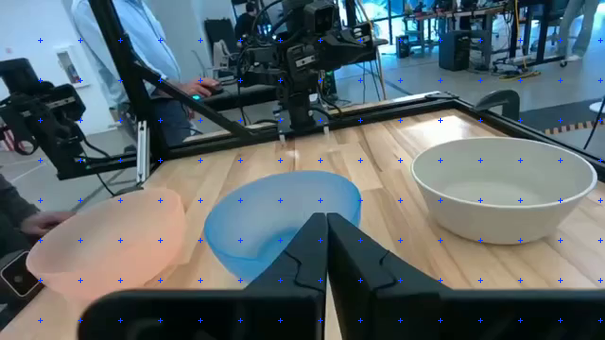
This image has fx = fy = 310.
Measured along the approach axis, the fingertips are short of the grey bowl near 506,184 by 27 centimeters.
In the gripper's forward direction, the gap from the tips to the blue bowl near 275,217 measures 24 centimeters.
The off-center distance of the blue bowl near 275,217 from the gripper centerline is 4 centimeters left.
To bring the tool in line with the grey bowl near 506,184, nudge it right.
